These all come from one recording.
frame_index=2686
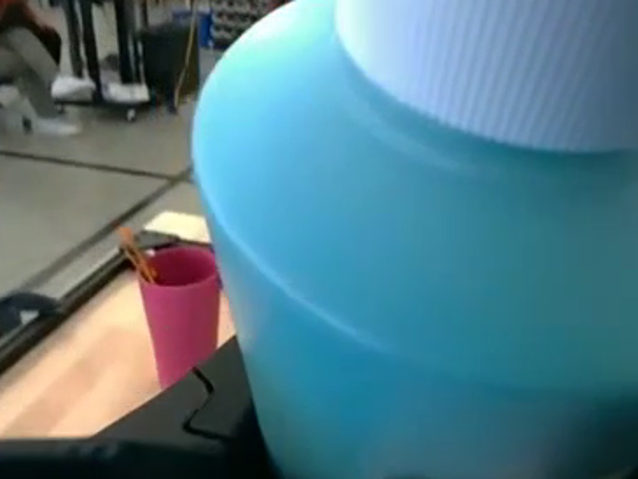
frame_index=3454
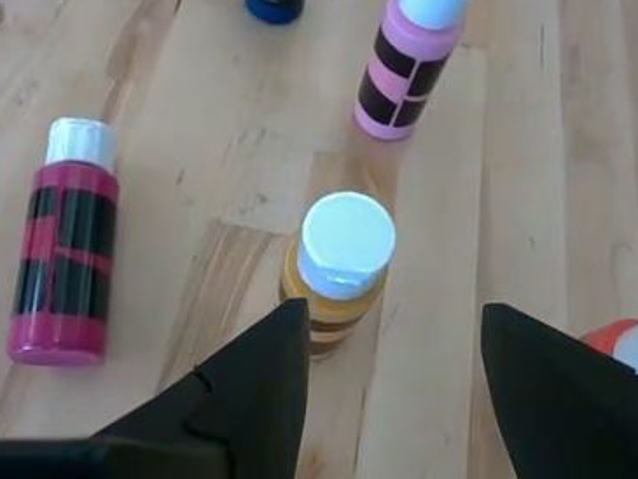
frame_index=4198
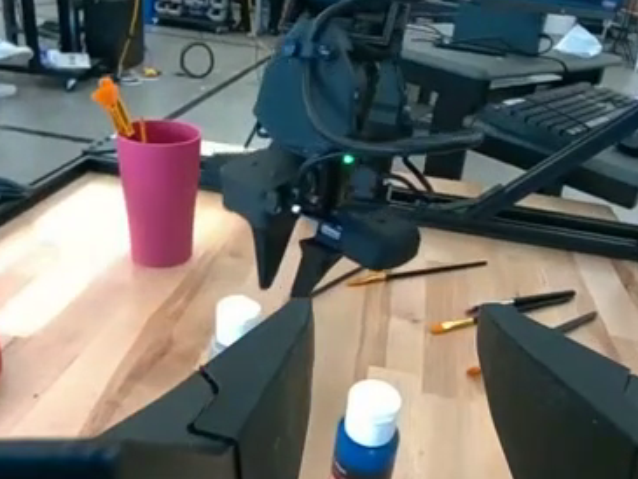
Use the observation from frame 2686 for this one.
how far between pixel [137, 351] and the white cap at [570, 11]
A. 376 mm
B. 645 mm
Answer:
B.
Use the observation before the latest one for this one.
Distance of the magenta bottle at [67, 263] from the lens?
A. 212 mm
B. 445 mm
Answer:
A.
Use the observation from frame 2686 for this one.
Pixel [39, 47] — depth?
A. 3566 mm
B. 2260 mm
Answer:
A.
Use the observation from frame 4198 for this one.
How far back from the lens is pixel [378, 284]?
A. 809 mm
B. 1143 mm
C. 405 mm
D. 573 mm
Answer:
D.
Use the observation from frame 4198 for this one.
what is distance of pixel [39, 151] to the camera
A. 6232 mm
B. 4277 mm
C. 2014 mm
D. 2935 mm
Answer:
D.
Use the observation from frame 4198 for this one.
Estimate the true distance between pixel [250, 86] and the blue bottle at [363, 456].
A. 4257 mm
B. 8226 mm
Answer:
A.
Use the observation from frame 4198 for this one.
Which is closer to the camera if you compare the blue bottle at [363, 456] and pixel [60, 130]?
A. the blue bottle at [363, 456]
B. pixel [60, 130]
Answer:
A.
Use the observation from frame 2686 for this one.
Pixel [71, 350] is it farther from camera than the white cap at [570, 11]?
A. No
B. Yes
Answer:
B.
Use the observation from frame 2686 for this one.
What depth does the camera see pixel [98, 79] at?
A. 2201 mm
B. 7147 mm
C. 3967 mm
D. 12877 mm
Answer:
C.
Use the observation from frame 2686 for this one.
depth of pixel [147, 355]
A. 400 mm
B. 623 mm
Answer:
B.
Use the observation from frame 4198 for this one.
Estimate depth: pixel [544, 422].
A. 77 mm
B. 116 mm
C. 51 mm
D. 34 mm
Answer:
A.
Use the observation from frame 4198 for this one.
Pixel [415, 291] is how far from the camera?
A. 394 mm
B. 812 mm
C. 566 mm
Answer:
C.
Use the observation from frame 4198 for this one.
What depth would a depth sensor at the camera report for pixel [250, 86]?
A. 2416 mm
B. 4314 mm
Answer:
B.
